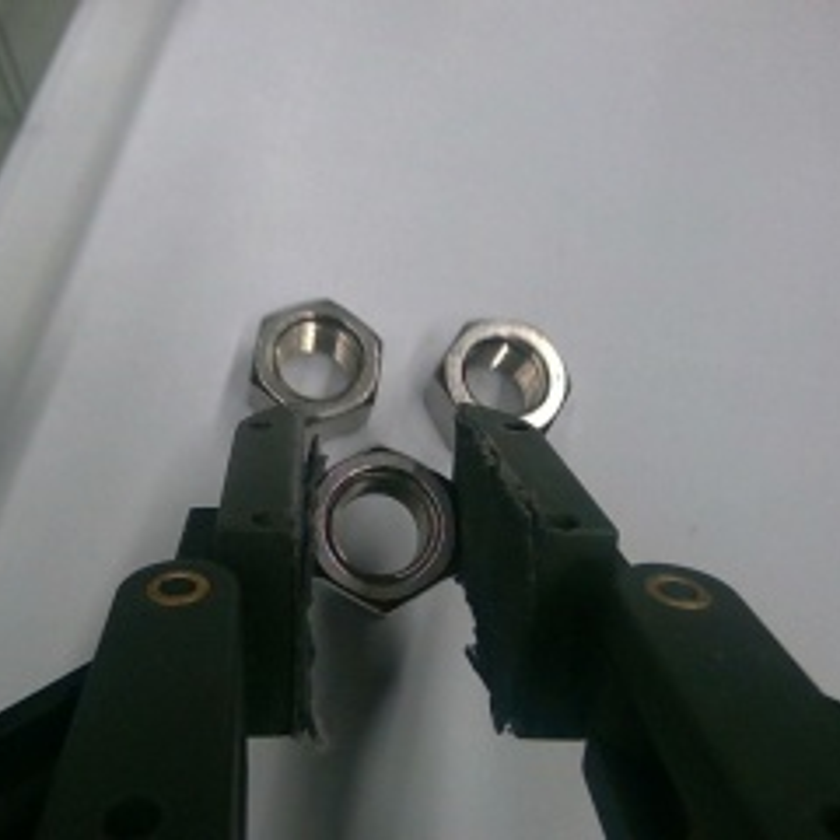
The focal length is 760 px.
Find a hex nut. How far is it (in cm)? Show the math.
Pixel: (379, 470)
Endpoints: (383, 449), (383, 610)
Size in pixels = 610 − 449 = 161 px
True size ≈ 2.0 cm
Depth = focal length × true size / size in pixels = 760 × 2.0 / 161 = 9.4 cm
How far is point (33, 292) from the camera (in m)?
0.137
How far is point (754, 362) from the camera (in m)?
0.145
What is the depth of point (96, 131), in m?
0.150
